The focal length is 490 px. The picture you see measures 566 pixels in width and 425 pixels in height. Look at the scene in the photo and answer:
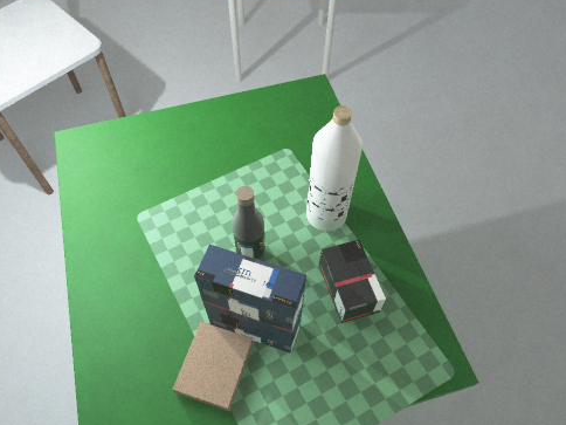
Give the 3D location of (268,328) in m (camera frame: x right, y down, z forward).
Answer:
(-0.025, 0.199, 0.834)

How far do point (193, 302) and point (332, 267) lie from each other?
11.15 inches

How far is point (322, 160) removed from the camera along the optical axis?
0.869 metres

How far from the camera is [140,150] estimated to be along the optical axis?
3.846ft

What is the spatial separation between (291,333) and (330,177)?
0.938 ft

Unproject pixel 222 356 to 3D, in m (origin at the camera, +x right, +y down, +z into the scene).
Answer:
(-0.110, 0.262, 0.879)

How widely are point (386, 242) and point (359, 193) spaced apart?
0.135 meters

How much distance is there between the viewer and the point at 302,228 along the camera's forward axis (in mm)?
1056

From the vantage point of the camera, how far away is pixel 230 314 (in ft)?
2.754

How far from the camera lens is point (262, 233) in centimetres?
91.2

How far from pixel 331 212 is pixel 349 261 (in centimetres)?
11.2

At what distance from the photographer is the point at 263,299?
729mm

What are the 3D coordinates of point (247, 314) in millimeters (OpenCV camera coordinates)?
(-60, 170, 811)

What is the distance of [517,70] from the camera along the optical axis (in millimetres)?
2234

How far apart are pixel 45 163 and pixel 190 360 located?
4.565 ft

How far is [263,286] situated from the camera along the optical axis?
2.427 feet

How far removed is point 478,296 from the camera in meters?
1.645
